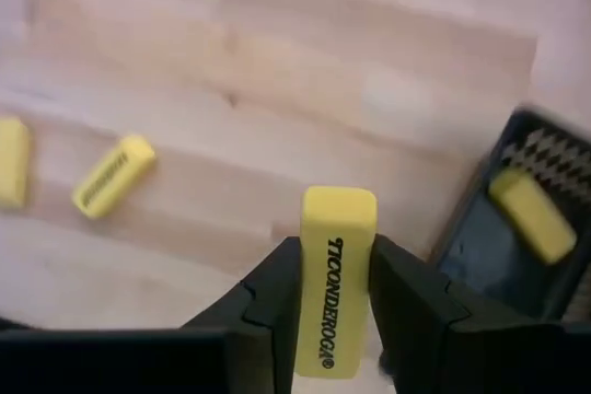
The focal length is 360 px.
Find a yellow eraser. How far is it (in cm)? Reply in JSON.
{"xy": [125, 163], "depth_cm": 22.9}
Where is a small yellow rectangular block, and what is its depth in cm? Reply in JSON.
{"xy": [517, 192], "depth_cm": 22.0}
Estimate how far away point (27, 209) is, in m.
0.241
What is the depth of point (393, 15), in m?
0.242
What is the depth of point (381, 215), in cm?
23.6
